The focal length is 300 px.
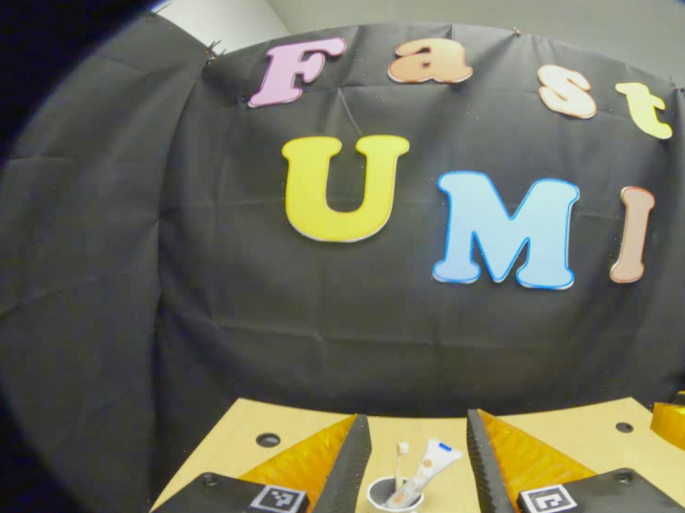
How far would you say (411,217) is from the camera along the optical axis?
79.6cm

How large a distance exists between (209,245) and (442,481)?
98.4cm

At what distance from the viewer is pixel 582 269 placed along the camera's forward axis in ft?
2.121

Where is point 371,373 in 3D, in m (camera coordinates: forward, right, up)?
(0.810, 0.073, -0.393)

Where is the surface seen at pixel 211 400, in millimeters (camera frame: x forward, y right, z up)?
(928, -543, -587)

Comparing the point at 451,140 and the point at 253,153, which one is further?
the point at 253,153

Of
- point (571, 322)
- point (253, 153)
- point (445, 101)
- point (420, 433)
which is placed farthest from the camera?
point (253, 153)

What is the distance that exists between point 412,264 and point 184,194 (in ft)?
2.811

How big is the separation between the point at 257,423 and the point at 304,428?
0.395 feet

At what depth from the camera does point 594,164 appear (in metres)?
0.640

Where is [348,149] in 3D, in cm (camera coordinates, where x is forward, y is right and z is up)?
(85.3, 0.2, 37.1)

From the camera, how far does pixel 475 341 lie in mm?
731

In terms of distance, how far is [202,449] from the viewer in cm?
47.0

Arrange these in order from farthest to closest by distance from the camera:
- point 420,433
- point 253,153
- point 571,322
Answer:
point 253,153 > point 571,322 > point 420,433

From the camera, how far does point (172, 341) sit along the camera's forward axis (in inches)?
37.37

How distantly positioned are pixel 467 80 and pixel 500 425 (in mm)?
1050

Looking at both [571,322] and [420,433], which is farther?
[571,322]

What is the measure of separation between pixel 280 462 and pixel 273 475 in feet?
0.034

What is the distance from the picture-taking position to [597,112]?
0.630 metres

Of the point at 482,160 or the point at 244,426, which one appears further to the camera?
the point at 482,160

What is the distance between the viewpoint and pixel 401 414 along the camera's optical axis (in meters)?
0.785

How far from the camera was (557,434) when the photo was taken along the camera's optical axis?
1.442 ft

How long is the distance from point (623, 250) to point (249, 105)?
1405mm
